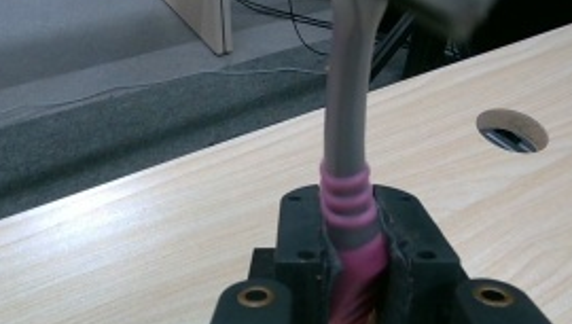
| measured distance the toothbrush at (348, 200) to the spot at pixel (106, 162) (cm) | 125.5 |
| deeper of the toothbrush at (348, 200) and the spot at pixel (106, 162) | spot at pixel (106, 162) |
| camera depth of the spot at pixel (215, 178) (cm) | 27.2 |
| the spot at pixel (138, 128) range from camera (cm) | 134.5 |
